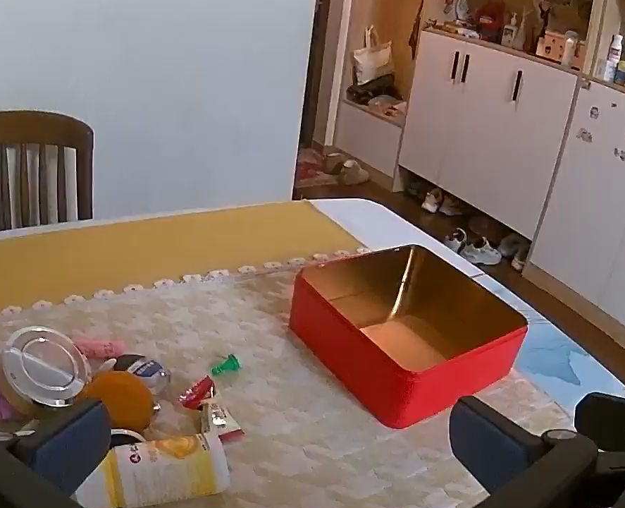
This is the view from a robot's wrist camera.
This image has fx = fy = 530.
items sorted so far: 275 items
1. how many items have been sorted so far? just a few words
275 items so far
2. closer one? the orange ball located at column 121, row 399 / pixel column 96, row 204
orange ball located at column 121, row 399
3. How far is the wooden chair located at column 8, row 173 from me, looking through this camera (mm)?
1163
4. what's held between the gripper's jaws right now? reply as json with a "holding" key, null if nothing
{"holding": null}
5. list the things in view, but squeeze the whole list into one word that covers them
household-items
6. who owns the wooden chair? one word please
unknown
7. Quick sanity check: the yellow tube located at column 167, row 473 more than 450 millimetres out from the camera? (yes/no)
no
